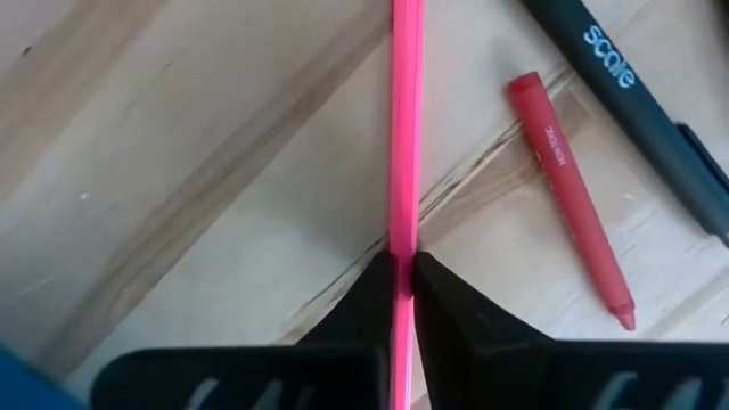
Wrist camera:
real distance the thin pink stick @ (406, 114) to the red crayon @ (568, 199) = 0.053 m.
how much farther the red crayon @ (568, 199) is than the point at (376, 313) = 0.035 m.
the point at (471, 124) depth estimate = 0.099 m.
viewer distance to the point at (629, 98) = 0.095 m.
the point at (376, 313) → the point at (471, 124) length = 0.057 m.
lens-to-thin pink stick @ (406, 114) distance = 0.095 m.
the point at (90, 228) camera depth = 0.099 m.
